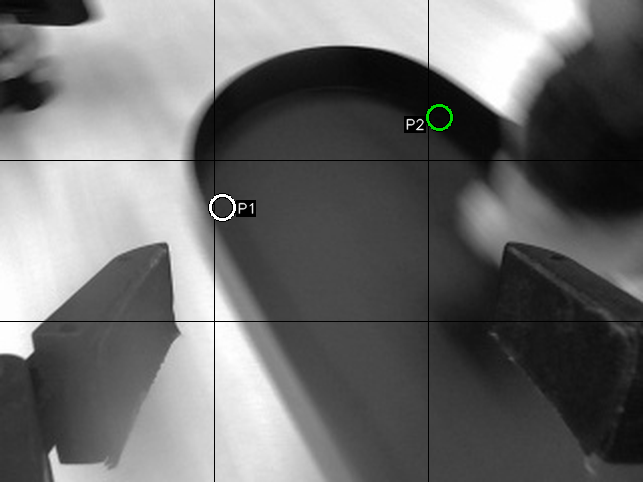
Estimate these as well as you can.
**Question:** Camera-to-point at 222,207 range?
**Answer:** Approx. 22.9 centimetres

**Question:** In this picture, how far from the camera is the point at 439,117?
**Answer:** Approx. 25.8 centimetres

